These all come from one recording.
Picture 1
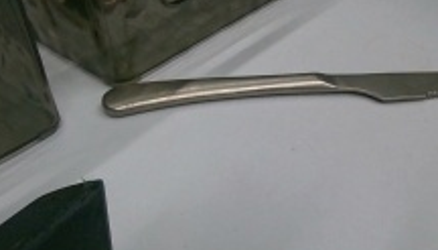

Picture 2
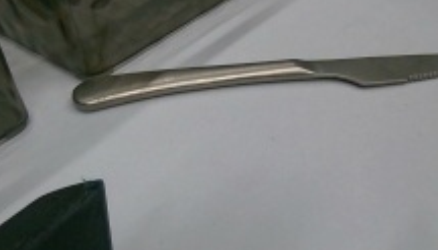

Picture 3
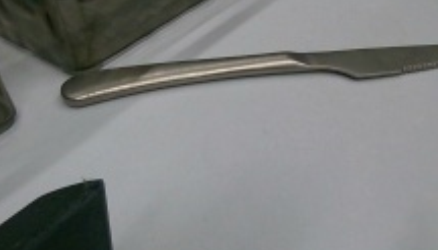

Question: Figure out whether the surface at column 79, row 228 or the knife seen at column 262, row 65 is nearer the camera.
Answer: The surface at column 79, row 228, it seems.

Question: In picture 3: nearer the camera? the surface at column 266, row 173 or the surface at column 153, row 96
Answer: The surface at column 266, row 173 is the nearer one.

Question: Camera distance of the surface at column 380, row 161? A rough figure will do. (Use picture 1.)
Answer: Roughly 19cm.

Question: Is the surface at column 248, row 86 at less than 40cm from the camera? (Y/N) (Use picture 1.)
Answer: Y.

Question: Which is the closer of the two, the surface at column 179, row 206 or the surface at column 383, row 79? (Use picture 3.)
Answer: The surface at column 179, row 206 sits closer.

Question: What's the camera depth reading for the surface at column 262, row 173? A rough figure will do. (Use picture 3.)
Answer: 18cm, roughly.

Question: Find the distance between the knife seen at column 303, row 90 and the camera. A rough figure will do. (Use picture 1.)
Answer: The depth is 23cm.

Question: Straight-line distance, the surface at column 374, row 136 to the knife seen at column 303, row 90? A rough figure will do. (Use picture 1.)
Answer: I'd say 4cm.

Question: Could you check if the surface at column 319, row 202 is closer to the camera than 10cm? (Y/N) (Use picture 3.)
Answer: N.

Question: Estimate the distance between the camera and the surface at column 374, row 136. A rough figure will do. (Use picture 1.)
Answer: 20cm.

